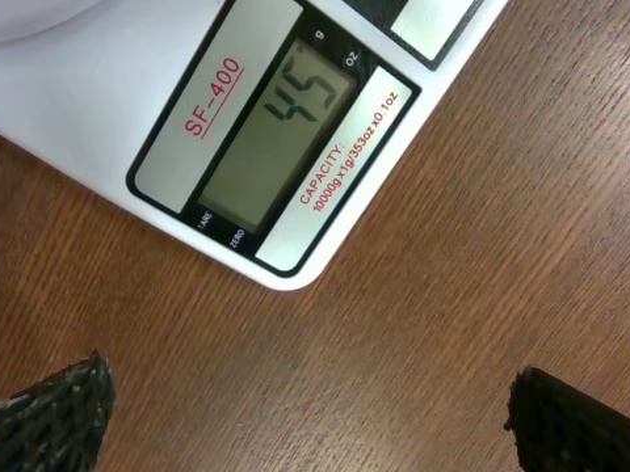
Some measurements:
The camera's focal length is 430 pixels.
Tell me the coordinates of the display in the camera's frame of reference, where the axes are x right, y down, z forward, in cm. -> (-0.6, -3.7, 11.7)
